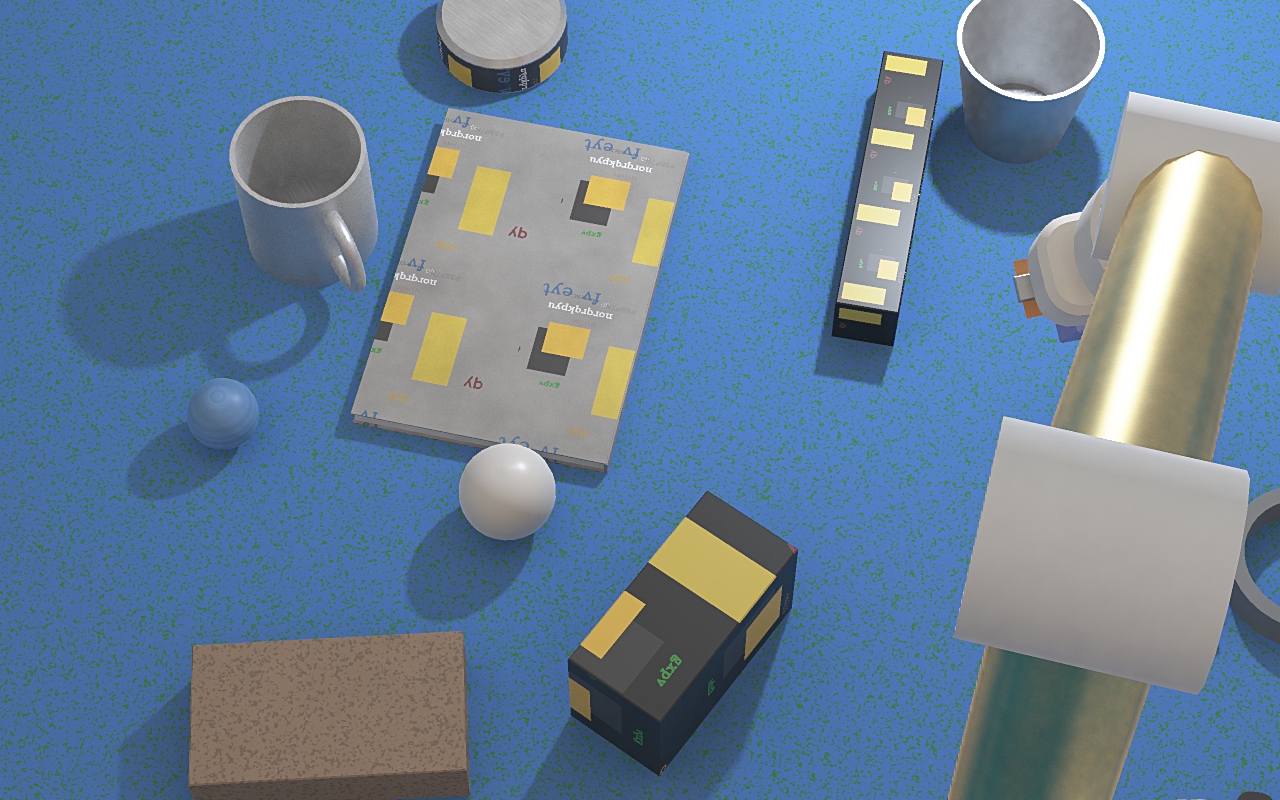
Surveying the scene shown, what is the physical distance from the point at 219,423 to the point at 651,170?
1.062 ft

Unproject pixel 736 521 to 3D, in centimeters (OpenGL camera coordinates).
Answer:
(5.4, -6.8, -151.7)

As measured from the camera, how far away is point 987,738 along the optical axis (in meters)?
0.91

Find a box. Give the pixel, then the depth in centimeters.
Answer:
[682,632], 148.3 centimeters

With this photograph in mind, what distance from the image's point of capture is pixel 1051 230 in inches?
49.34

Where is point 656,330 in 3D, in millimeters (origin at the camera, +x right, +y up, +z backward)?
(10, 43, -1670)

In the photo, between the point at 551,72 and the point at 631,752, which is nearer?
the point at 631,752

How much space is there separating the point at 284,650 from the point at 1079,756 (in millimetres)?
719

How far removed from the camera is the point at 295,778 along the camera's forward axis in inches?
58.39

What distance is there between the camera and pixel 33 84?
1.76 m

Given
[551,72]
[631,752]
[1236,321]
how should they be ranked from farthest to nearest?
[551,72]
[631,752]
[1236,321]

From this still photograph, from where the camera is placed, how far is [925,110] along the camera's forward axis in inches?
67.09

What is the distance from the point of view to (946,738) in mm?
1535

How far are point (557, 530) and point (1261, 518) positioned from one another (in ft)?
1.36

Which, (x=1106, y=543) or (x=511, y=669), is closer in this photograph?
(x=1106, y=543)

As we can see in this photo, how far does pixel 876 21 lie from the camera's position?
178.9 centimetres

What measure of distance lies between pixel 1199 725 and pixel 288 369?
58.3 centimetres

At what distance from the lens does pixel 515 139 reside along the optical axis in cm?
172.7
